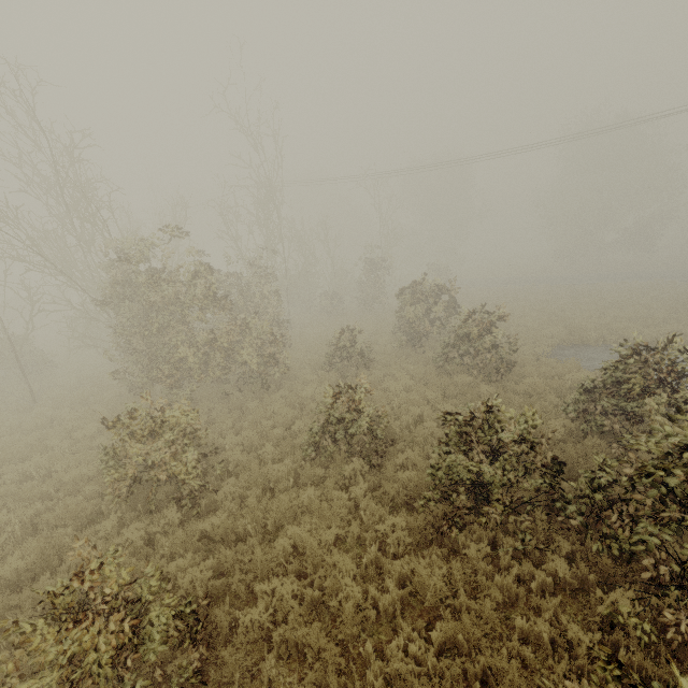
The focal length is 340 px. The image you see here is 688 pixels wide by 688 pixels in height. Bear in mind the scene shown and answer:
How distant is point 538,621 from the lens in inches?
184

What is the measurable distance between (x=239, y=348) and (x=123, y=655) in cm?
1057

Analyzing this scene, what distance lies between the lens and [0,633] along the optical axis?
217 inches

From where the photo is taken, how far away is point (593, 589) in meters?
5.25

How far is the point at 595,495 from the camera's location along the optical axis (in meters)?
5.33

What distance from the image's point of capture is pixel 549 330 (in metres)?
17.6

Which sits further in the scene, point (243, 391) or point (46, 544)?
point (243, 391)

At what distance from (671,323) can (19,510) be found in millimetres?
25769

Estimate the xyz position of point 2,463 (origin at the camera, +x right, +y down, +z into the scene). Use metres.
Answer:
(-9.92, 3.48, 10.00)

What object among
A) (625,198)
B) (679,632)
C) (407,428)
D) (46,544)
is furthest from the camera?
(625,198)

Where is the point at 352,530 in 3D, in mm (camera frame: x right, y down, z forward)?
(149, 3448, 6359)

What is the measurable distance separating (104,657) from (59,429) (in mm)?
11424

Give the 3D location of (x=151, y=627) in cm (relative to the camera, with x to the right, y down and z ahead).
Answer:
(-226, 332, 403)

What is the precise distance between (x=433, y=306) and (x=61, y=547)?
15.1 meters

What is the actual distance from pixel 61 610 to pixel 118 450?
13.3ft

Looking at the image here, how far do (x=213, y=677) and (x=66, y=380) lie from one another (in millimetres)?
18088

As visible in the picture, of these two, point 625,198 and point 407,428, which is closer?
point 407,428

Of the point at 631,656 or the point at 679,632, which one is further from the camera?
the point at 679,632

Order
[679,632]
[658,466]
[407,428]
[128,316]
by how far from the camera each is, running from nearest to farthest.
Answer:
[658,466], [679,632], [407,428], [128,316]

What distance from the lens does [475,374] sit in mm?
12336
